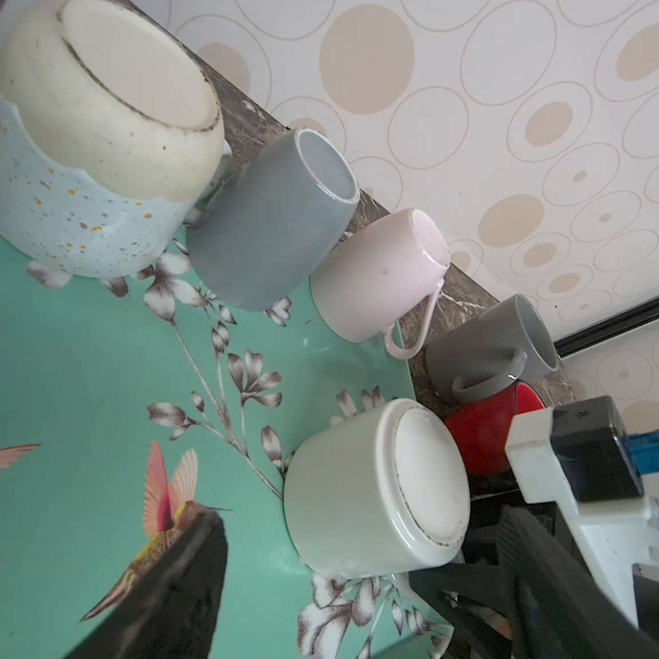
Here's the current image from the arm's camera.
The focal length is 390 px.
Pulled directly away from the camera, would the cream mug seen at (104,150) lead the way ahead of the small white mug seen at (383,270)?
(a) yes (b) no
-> b
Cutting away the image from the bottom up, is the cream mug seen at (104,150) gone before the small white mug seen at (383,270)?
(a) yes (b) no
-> b
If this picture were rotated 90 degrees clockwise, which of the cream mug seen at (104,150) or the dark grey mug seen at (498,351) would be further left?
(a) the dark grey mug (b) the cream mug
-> a
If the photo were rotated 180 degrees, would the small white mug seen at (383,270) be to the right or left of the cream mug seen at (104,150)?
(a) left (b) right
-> a
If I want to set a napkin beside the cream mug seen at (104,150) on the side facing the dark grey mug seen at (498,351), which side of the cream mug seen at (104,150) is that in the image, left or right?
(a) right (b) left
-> a
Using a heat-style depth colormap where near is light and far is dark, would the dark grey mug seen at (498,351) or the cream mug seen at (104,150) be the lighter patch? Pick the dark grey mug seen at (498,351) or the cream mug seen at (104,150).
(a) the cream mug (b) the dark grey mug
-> a
